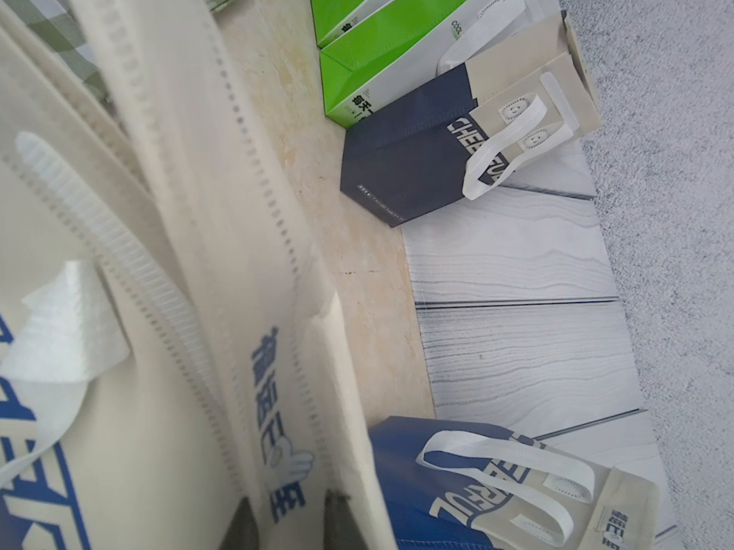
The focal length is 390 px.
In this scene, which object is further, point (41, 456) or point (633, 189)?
point (633, 189)

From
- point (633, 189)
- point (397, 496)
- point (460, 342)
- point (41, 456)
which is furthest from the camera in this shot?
point (460, 342)

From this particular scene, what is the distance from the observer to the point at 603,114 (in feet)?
1.722

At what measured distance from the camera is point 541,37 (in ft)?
1.344

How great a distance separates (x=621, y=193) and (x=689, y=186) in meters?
0.056

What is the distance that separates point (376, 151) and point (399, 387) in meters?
0.287

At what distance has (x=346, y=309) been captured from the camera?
0.479m

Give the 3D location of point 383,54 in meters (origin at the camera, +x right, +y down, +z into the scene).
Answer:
(0.015, -0.247, 0.484)

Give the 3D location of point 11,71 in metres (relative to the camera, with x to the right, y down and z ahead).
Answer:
(-0.069, -0.037, 0.065)

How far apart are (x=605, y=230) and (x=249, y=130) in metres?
0.544

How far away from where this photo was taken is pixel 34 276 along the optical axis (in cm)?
8.2

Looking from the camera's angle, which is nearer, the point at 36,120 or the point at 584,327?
the point at 36,120

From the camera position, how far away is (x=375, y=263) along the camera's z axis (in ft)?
1.803

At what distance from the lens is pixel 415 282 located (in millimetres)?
624

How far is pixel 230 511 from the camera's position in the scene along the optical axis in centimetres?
9.6

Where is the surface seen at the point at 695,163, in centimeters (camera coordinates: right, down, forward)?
(33.8, -11.0, 48.6)

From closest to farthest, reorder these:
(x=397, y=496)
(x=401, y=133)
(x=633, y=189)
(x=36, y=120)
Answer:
(x=36, y=120), (x=397, y=496), (x=401, y=133), (x=633, y=189)

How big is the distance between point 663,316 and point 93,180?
0.575m

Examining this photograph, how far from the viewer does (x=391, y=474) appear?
332mm

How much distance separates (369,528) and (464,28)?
48.1 cm

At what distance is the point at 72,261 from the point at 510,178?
561 mm

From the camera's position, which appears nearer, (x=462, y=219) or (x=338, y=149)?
(x=338, y=149)

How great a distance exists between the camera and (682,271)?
49.2 cm
